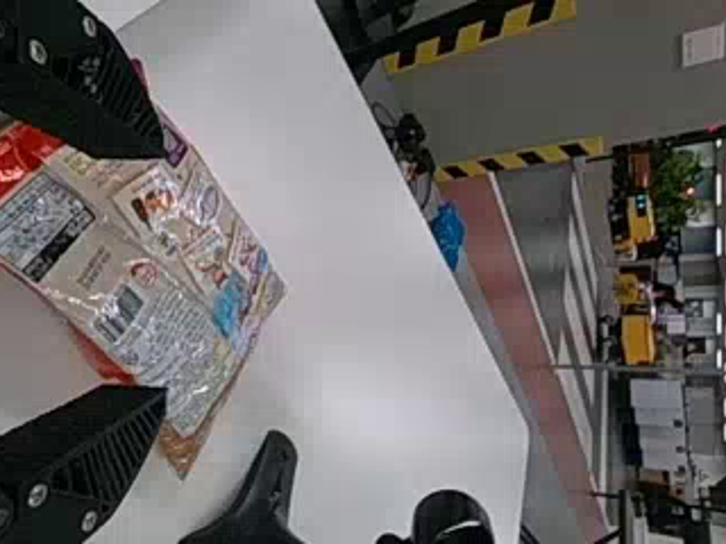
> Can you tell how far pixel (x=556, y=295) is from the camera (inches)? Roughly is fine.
212 inches
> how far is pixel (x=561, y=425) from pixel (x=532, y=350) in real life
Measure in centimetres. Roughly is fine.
121 centimetres
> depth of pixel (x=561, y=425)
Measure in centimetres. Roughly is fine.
510 centimetres
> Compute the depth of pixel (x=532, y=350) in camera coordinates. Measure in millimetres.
4434 millimetres
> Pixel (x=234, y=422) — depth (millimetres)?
361 millimetres
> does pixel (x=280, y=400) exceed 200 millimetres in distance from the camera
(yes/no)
yes
